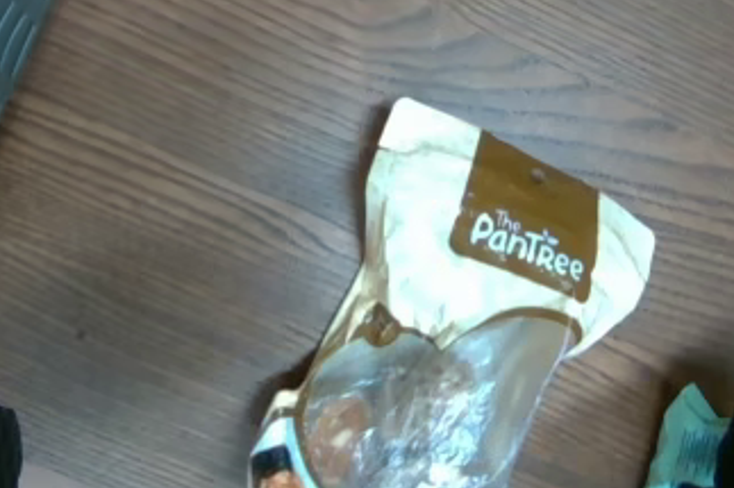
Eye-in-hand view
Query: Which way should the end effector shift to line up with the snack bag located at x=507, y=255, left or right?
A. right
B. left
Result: A.
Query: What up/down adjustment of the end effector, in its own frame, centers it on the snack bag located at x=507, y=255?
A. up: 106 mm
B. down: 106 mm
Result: B.
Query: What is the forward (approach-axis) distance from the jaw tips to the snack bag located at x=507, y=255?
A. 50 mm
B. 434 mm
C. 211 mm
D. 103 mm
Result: C.
